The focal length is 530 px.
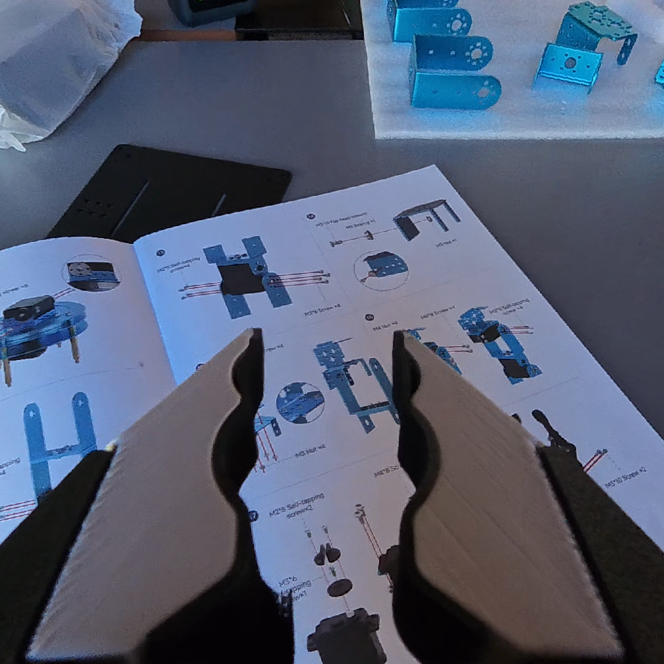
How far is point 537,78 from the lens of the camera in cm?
44.6

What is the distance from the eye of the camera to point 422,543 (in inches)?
2.87

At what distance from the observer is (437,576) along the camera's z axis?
6.8cm

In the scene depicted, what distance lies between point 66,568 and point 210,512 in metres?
0.020

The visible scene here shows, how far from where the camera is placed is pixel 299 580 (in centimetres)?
21.1

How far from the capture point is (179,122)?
16.39 inches

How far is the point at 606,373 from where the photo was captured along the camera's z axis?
277mm

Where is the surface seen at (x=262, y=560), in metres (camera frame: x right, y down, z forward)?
(-0.029, 0.098, 0.216)

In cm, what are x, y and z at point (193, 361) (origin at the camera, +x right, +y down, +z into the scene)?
(-7.2, 1.7, 27.9)

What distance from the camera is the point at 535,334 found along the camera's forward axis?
0.294 m

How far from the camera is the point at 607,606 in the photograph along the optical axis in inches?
2.51

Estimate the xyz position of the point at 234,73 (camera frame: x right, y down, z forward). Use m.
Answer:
(-0.079, -0.206, 0.459)

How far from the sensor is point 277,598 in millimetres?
206
